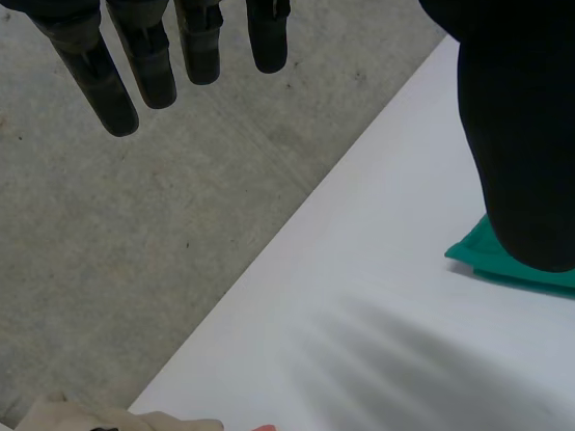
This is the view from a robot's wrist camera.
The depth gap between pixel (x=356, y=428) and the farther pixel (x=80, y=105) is 0.310 m.
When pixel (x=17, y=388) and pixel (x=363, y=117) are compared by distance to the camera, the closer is pixel (x=17, y=388).
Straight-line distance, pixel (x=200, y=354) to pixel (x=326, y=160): 0.383 m.
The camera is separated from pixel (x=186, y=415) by 0.463 m.
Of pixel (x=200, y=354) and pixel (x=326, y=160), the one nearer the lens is pixel (x=200, y=354).
